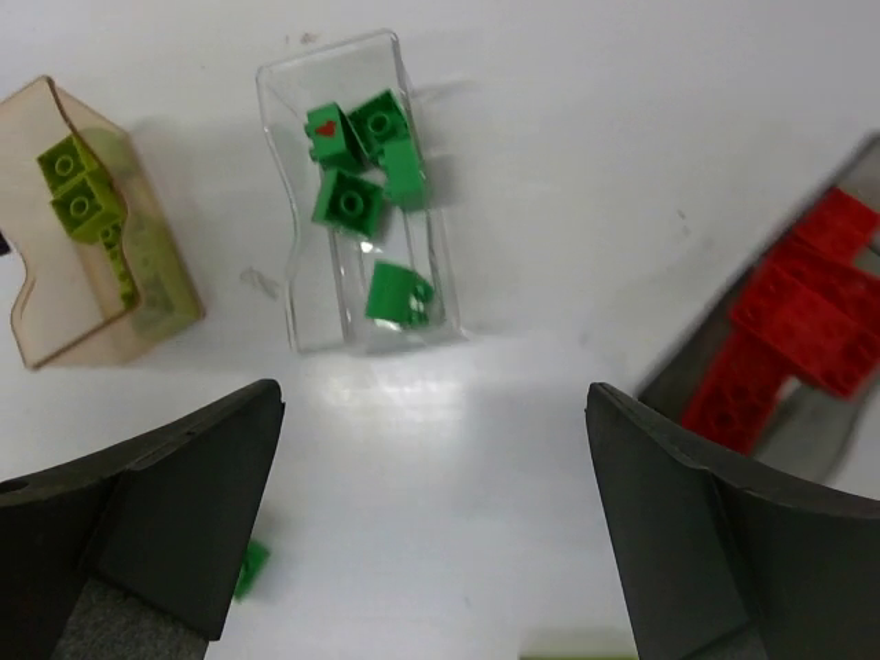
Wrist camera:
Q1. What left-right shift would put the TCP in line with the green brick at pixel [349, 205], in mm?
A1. left: 56

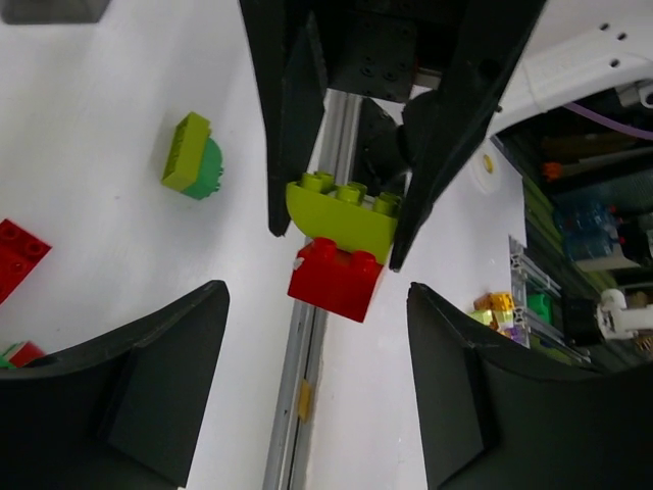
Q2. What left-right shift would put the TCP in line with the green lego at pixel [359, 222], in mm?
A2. right: 19

